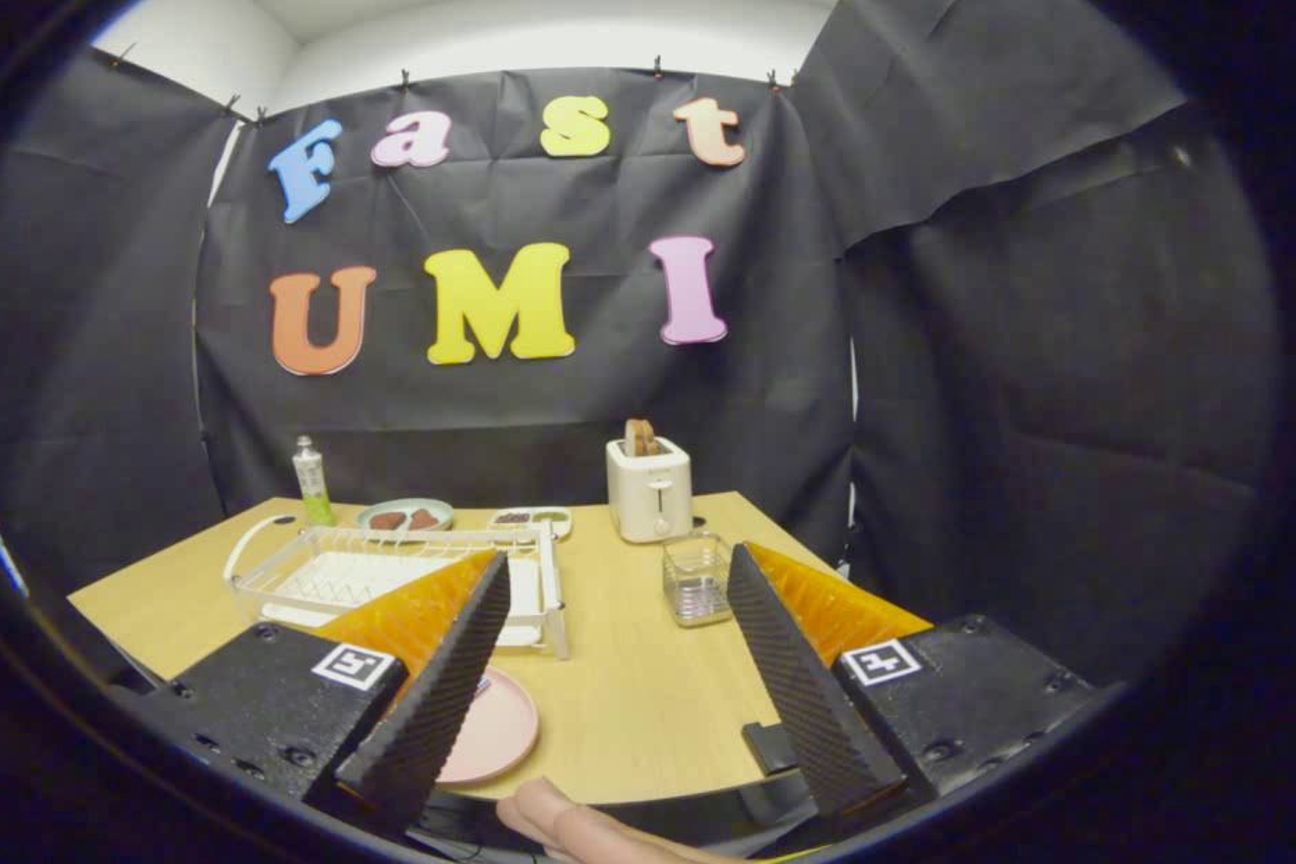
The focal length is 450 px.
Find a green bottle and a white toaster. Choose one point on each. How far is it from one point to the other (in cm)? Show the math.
Green bottle: at (309, 461), depth ≈ 69.7 cm
White toaster: at (648, 479), depth ≈ 69.9 cm
Difference across the image ≈ 64.6 cm
Depth difference = 69.9 − 69.7 = 0.2 cm
Straight-line distance = √(difference across the image² + depth difference²) = √(64.6² + 0.2²) = 64.6 cm
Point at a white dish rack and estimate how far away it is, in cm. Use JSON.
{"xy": [339, 565], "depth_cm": 53.2}
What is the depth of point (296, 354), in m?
0.91
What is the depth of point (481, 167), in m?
0.99
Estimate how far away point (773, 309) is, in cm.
107.8
